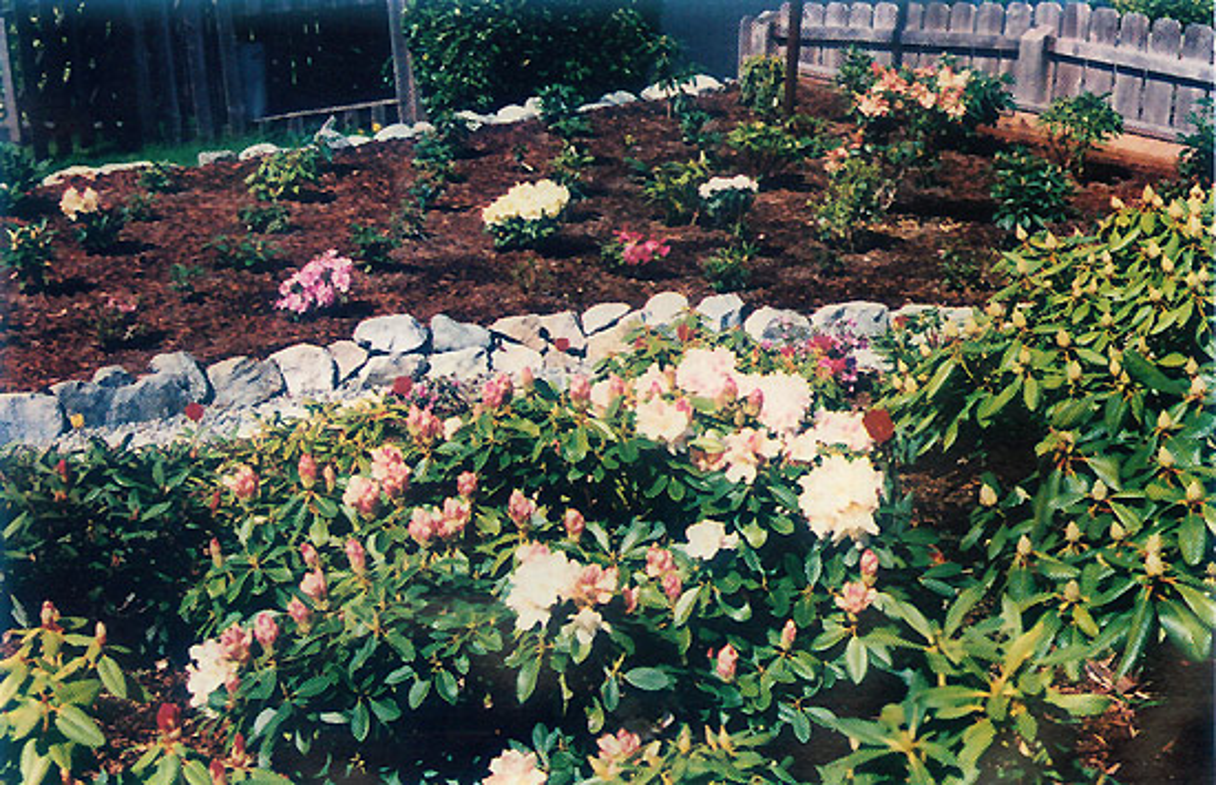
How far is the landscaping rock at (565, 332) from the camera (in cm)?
719.9
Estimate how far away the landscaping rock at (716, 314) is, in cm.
708.6
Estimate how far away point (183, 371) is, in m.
6.861
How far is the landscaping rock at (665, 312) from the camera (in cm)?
716.4
